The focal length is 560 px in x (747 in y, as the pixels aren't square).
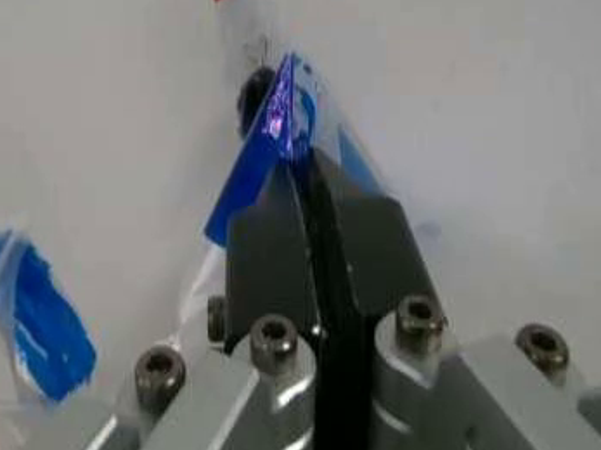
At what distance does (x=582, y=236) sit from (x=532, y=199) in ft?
0.147

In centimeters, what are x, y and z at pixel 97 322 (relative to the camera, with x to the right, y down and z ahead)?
(-23.3, 8.4, 62.6)

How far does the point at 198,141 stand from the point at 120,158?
0.090 metres

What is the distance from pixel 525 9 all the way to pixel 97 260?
0.454 m

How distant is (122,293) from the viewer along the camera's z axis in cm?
61.0

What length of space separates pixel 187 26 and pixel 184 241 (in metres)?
0.165

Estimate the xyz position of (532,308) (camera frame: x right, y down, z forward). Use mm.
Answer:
(197, 53, 512)

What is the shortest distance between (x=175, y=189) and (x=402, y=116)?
227mm

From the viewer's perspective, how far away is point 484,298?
51.8 cm

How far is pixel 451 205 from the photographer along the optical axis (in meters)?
0.501

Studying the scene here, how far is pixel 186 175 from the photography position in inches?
21.70

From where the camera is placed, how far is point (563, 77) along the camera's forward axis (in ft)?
1.489

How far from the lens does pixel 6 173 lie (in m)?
0.599

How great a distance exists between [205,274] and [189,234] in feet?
0.227

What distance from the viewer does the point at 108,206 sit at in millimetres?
582

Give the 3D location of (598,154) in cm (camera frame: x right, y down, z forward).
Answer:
(23.1, -4.2, 46.5)

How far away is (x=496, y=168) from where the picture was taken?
48.4 cm

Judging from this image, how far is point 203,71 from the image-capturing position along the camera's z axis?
0.516m

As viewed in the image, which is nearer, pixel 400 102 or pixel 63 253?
pixel 400 102
